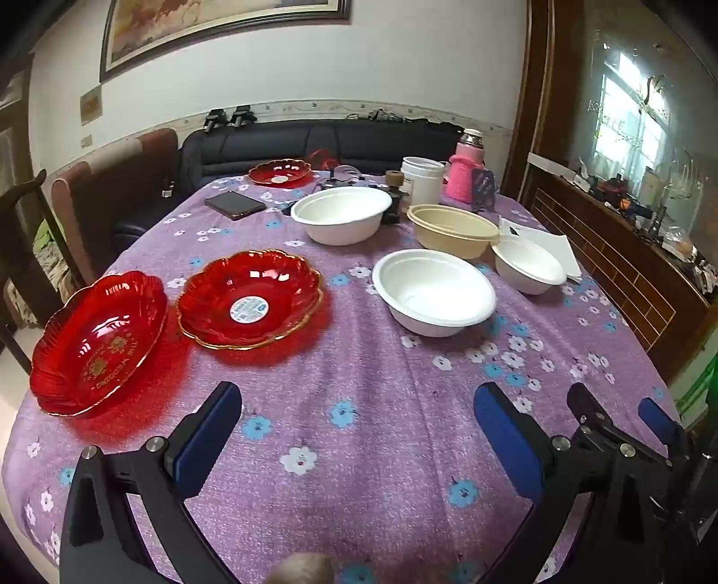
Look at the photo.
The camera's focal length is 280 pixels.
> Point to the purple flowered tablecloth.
(359, 404)
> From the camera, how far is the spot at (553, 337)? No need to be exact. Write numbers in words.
two hundred seventy-nine millimetres
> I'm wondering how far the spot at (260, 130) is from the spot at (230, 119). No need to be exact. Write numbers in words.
two hundred ninety-seven millimetres
